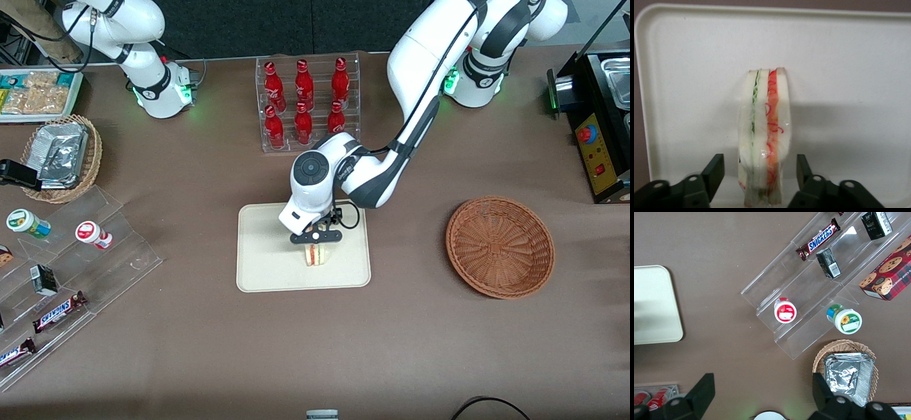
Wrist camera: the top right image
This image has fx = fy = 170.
**Question:** Could you tell me the side and height adjustment to line the gripper up with the sandwich at (x=764, y=139)?
**Answer:** right by 0.3 cm and up by 2.5 cm

